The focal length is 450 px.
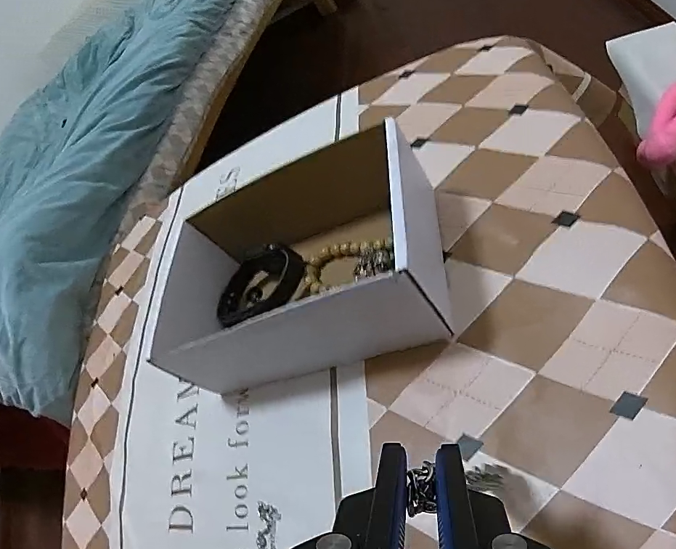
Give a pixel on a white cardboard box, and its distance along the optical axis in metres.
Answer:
[307,343], 0.243 metres

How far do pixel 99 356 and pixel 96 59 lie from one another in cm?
164.4

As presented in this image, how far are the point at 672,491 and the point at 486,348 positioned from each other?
0.120 meters

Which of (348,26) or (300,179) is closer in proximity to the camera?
(300,179)

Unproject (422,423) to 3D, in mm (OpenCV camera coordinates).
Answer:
(43, 77, 220)

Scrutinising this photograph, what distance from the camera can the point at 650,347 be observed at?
0.562ft

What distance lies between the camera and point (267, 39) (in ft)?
7.183

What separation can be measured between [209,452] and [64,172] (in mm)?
498

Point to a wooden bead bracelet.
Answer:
(343, 256)

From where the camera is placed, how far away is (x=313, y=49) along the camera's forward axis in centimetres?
178.8

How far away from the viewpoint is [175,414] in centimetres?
33.0

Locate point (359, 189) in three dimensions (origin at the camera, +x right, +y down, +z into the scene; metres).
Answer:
(0.013, -0.059, 0.304)

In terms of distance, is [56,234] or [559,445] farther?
[56,234]

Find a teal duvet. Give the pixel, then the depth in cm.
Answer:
(60, 198), 52.8 cm

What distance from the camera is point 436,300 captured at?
221mm

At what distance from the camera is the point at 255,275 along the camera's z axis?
13.74 inches

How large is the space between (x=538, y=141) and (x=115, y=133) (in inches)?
24.43

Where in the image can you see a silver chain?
(423, 491)

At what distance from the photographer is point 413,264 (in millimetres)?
200

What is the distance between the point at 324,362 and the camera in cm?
26.4

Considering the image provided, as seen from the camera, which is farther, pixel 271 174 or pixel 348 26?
pixel 348 26

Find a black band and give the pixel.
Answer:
[259, 285]
